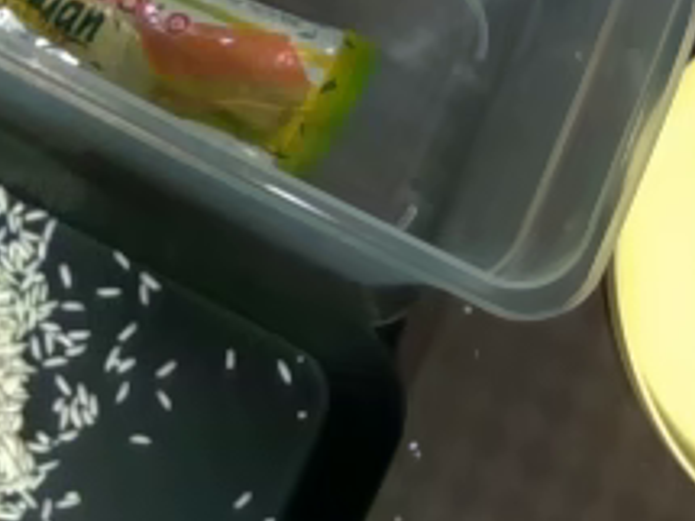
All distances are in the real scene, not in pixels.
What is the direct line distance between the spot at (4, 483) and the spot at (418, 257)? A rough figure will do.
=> 14 centimetres
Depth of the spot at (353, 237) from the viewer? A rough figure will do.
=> 23 centimetres
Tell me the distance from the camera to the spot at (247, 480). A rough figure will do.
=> 31 centimetres
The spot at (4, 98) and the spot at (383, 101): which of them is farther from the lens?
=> the spot at (383, 101)
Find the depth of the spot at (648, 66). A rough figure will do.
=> 25 centimetres
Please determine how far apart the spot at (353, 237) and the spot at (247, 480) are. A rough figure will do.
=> 11 centimetres
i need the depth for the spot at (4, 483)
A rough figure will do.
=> 29 centimetres
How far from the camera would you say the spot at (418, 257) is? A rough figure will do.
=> 23 centimetres
